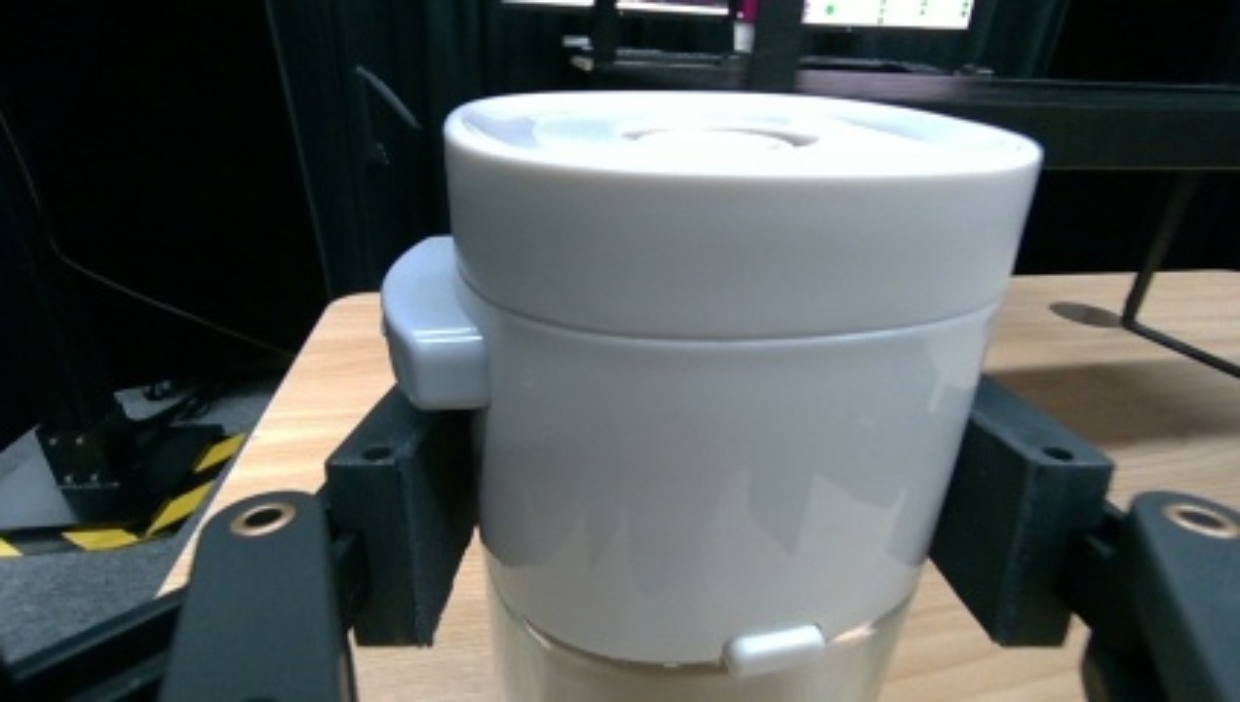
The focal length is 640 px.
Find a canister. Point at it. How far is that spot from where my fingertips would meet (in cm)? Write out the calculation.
Where the fingertips would meet: at (674, 393), depth ~ 11.4 cm
Canister: at (732, 364), depth ~ 5.9 cm
Ahead = object depth - fingertip depth = 5.9 - 11.4 = -5.5 cm
Right of the fingertips ~ 0.1 cm
Down from the fingertips ~ -0.6 cm
Total distance = sqrt(ahead**2 + right**2 + down**2) = sqrt((-5.5)**2 + 0.1**2 + (-0.6)**2) = 5.5 cm
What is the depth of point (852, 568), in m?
0.072
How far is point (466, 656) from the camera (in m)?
0.208
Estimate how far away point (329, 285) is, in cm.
112.6
